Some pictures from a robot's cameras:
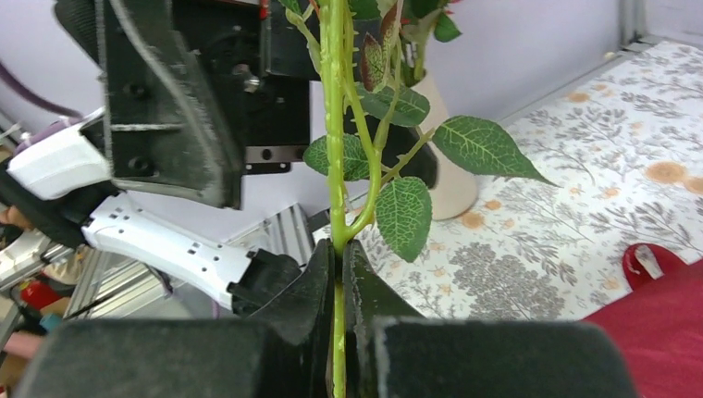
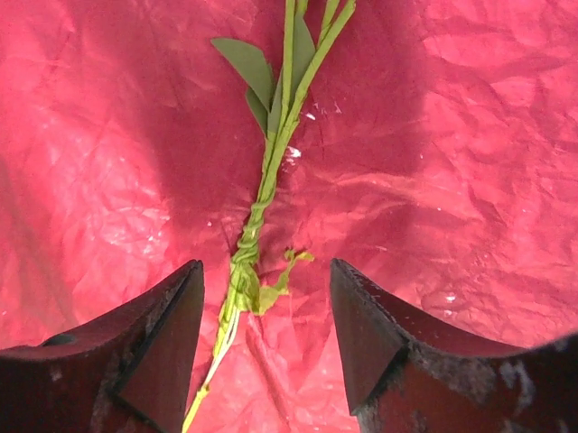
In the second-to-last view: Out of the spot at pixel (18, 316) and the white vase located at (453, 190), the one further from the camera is the spot at pixel (18, 316).
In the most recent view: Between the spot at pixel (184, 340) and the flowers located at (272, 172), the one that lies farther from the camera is the flowers located at (272, 172).
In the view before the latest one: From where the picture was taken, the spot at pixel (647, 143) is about 55.4 centimeters away.
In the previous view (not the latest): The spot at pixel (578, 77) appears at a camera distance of 74.5 centimeters.
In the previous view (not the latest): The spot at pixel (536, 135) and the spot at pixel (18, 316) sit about 249.2 centimeters from each other.
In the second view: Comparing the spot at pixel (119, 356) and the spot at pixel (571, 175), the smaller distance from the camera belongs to the spot at pixel (119, 356).
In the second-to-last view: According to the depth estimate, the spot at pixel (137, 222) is 46.0 centimeters from the camera.
